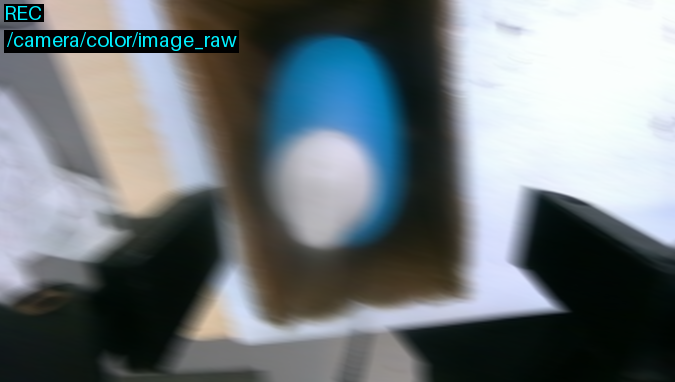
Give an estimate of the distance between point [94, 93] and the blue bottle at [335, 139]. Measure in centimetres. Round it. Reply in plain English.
The straight-line distance between point [94, 93] and the blue bottle at [335, 139] is 31 cm.
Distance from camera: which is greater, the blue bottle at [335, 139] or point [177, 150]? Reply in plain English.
Of the blue bottle at [335, 139] and point [177, 150], the one sitting further away is point [177, 150].
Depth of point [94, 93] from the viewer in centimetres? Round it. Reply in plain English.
The distance from the camera to point [94, 93] is 32 cm.
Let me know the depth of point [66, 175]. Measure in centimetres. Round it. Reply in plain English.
Measured from the camera, point [66, 175] is 103 cm away.
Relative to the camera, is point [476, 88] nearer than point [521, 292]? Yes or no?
yes
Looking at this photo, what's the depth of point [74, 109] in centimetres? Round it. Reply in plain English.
In this image, the depth of point [74, 109] is roughly 100 cm.
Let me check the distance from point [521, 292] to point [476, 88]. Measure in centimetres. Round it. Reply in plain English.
The 3D distance between point [521, 292] and point [476, 88] comes to 20 cm.
